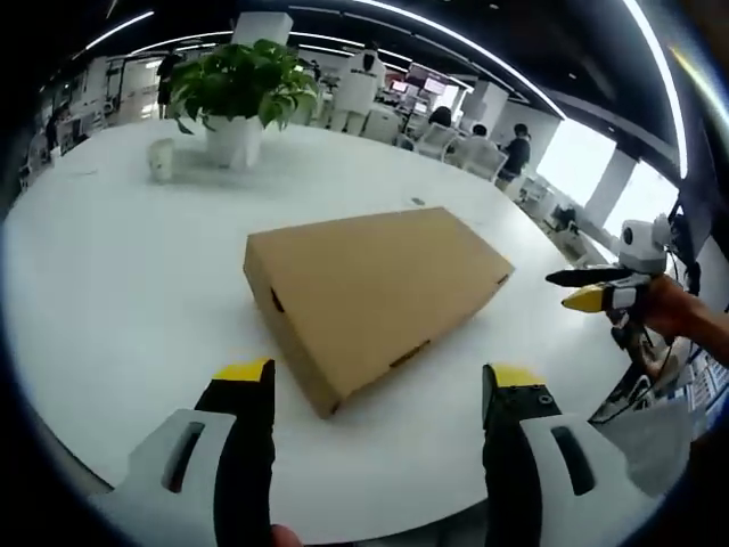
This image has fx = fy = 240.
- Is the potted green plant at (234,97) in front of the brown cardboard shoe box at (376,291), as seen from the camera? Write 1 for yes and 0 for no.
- 0
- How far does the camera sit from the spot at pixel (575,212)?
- The depth of the spot at pixel (575,212) is 339.4cm.
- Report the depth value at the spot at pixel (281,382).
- From the lens, the spot at pixel (281,382) is about 19.0cm away.
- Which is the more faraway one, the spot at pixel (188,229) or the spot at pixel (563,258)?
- Looking at the spot at pixel (188,229) and the spot at pixel (563,258), the one further back is the spot at pixel (563,258).
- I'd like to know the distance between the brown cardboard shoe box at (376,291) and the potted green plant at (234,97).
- The estimated distance from the potted green plant at (234,97) to the brown cardboard shoe box at (376,291) is 45.7cm.
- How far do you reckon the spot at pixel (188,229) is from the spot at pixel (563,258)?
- The spot at pixel (188,229) and the spot at pixel (563,258) are 112.6cm apart.
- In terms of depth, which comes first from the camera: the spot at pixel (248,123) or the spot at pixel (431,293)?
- Comparing the spot at pixel (248,123) with the spot at pixel (431,293), the nearer to the camera is the spot at pixel (431,293).
